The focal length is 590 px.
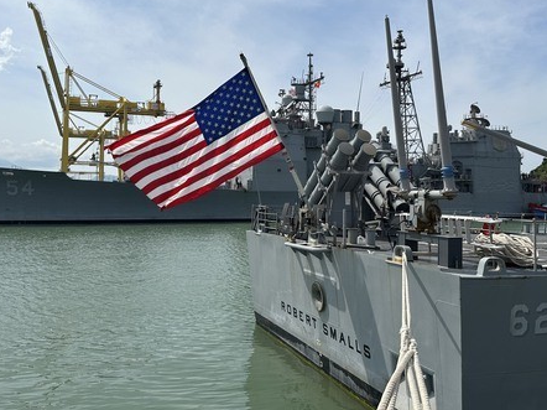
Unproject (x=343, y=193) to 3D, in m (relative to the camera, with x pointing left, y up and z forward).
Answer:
(-1.17, 0.19, 9.81)

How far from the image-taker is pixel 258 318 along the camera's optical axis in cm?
1281

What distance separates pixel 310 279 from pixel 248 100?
3042mm

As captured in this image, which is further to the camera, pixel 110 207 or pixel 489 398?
pixel 110 207

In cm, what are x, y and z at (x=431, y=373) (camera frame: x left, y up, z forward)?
(-167, -178, 629)

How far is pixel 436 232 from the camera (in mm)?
8676

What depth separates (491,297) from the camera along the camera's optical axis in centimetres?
572

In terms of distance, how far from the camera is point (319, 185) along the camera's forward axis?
10.1 m

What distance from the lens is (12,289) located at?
57.9 ft

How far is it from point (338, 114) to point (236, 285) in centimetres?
2512

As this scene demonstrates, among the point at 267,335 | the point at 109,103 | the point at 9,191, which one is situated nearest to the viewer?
the point at 267,335

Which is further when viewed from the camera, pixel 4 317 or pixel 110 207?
pixel 110 207

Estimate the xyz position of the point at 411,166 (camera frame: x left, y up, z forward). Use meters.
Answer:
(-10.02, 2.80, 42.25)

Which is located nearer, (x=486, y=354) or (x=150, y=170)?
(x=486, y=354)

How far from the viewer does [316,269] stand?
9084 mm

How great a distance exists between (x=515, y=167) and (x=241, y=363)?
44843 mm

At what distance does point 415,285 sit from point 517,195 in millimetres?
47706

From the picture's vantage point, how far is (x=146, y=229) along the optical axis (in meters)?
41.9

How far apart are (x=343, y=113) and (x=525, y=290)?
36515 mm

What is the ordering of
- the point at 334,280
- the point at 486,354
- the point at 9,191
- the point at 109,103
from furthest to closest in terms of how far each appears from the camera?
the point at 109,103 → the point at 9,191 → the point at 334,280 → the point at 486,354

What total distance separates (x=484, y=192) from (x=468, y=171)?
92.4 inches

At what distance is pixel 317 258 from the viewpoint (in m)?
8.97

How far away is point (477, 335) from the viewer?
5695 mm
